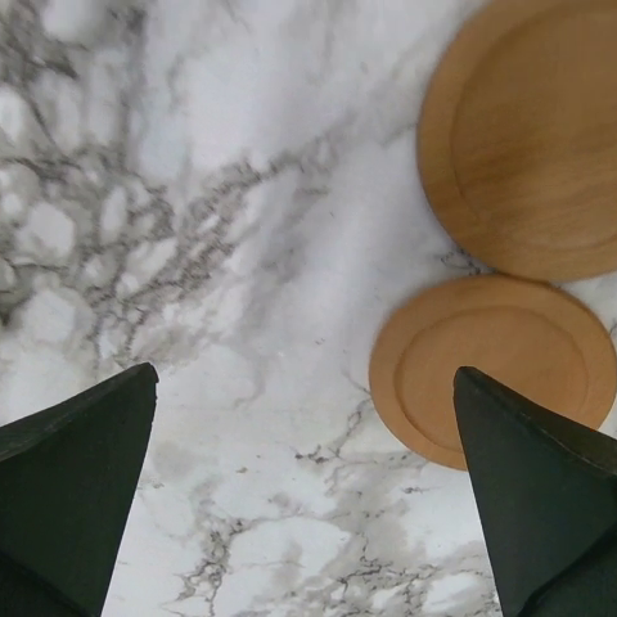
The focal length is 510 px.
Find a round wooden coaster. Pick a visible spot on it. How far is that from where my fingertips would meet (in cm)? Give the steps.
Where the fingertips would meet: pixel (303, 378), depth ≈ 14.9 cm
Round wooden coaster: pixel (521, 330), depth ≈ 18.0 cm
Ahead = object depth − fingertip depth = 18.0 − 14.9 = 3.1 cm
Right of the fingertips ≈ 7.6 cm
Down from the fingertips ≈ -1.3 cm
Distance = √(ahead² + right² + down²) = √(3.1² + 7.6² + (-1.3)²) = 8.3 cm
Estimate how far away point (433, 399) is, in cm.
20.2
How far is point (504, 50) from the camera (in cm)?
14.0
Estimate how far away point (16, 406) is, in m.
0.262
